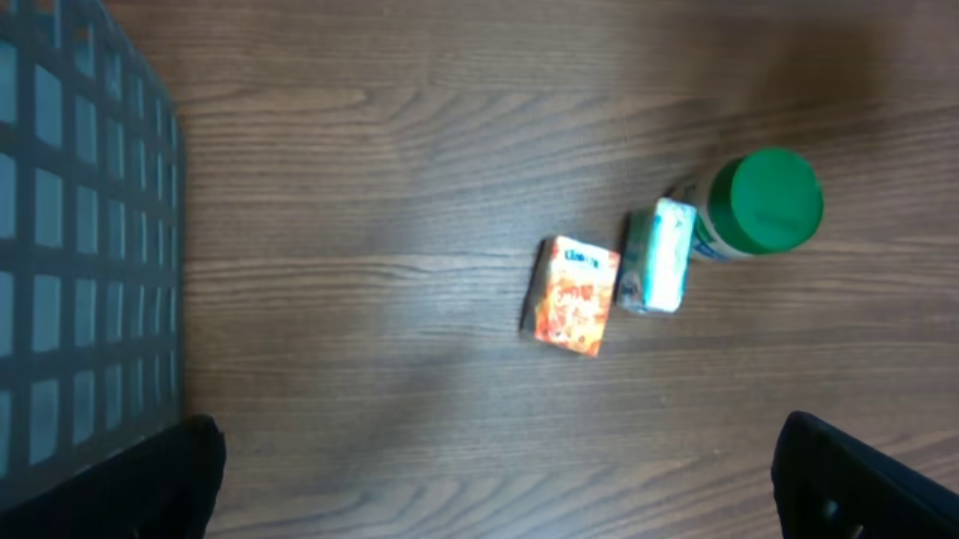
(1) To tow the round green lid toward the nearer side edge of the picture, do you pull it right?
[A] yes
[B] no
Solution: [A] yes
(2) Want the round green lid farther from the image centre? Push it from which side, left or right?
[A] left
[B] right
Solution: [A] left
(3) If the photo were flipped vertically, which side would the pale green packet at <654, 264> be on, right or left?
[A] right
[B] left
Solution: [A] right
